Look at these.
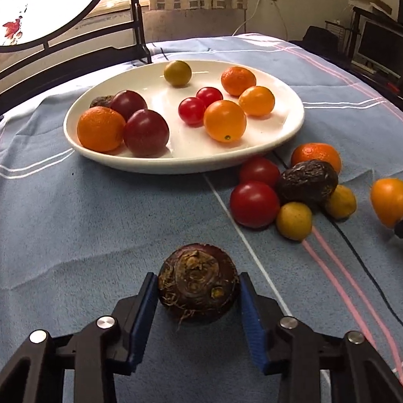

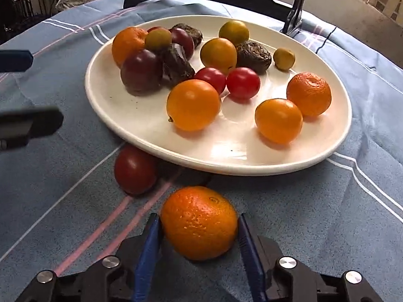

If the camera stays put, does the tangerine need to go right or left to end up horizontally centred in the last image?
right
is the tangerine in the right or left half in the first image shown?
left
